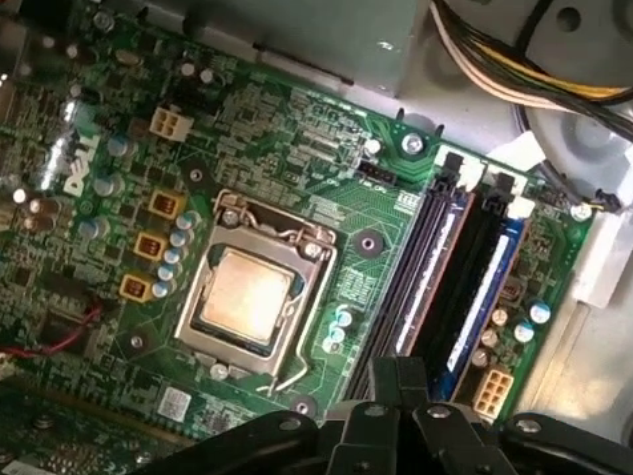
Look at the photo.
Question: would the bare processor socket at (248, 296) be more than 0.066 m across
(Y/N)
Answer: N

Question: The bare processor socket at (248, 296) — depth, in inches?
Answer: 8.4 in

